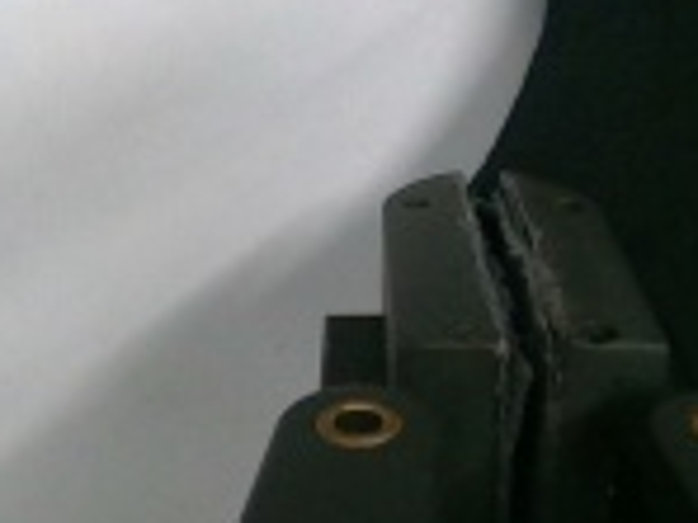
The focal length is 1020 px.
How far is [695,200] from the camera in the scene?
134 millimetres

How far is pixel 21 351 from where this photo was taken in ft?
0.408

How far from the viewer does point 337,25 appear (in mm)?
145

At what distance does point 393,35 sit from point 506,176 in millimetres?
36

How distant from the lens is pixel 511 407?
0.082 meters

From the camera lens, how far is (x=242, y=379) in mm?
125

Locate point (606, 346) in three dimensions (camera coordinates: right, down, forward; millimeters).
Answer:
(20, 6, 78)

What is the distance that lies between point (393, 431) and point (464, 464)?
11 millimetres

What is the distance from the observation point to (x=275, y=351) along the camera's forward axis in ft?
0.414

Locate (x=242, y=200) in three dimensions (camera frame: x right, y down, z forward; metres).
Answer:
(-0.014, -0.008, 0.134)

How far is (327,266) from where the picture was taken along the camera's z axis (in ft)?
0.430

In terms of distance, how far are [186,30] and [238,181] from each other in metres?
0.025

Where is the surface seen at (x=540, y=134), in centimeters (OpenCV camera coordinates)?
(2.5, -1.7, 13.3)

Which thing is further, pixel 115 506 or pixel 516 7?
pixel 516 7

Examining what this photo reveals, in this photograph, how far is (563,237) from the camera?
0.096m

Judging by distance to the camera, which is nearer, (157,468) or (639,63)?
(157,468)

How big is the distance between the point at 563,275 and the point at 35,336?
6.8 cm

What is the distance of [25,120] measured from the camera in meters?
0.136

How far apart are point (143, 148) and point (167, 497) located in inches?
1.80

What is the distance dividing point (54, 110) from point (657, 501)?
9.8 centimetres
